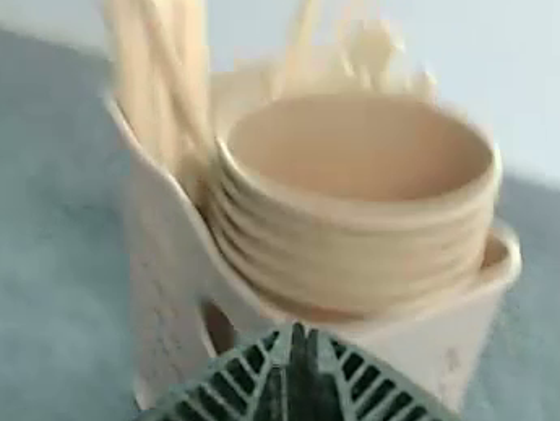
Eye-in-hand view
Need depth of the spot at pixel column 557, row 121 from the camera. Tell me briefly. The z-distance from the camera to the spot at pixel column 557, row 121 is 50.2 centimeters.
